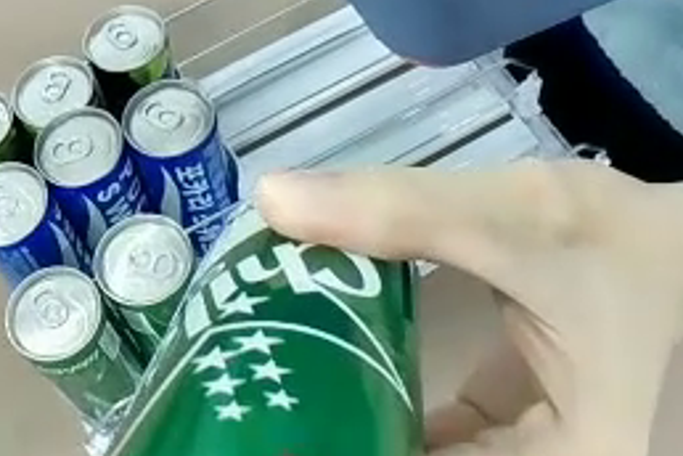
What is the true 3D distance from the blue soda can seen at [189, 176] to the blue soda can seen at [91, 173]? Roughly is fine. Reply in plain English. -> Measured point to point, the blue soda can seen at [189, 176] and the blue soda can seen at [91, 173] are 6cm apart.
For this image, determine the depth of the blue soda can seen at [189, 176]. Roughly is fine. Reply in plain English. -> In camera coordinates, the blue soda can seen at [189, 176] has a depth of 53cm.
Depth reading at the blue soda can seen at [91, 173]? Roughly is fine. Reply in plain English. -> In camera coordinates, the blue soda can seen at [91, 173] has a depth of 51cm.
